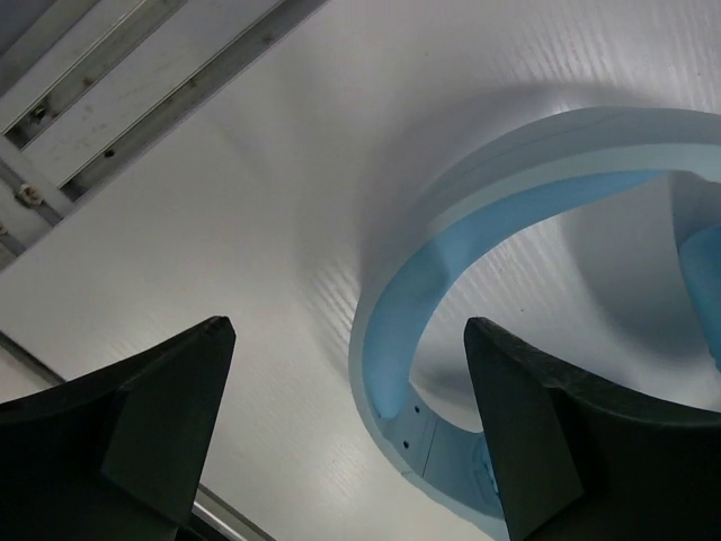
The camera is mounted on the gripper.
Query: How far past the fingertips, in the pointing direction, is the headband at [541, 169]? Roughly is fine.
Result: 19 mm
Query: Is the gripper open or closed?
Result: It's open.
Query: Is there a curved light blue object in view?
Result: Yes, a curved light blue object lies on the pale surface.
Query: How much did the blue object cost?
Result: The photo can't show what the blue object cost.
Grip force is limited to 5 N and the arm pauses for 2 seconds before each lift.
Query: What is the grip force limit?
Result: The grip force limit is 5 N.
